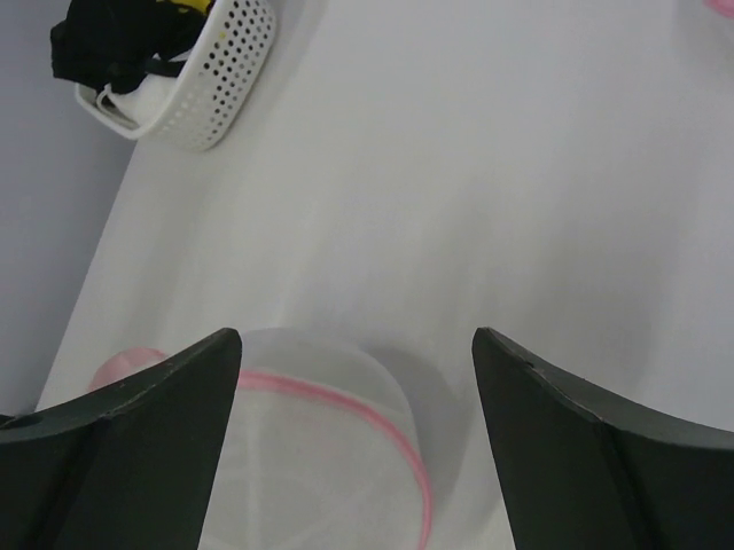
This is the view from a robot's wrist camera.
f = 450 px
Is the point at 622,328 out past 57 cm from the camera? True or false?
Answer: False
